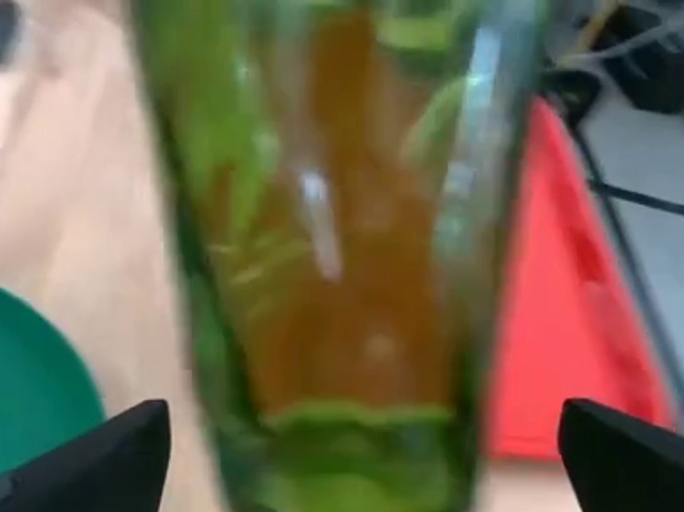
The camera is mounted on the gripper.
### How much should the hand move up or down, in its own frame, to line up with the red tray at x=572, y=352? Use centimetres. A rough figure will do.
Move 13 cm down.

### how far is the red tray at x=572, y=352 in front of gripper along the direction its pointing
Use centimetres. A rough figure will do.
Still 32 cm.

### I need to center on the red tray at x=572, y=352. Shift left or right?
Looks like right.

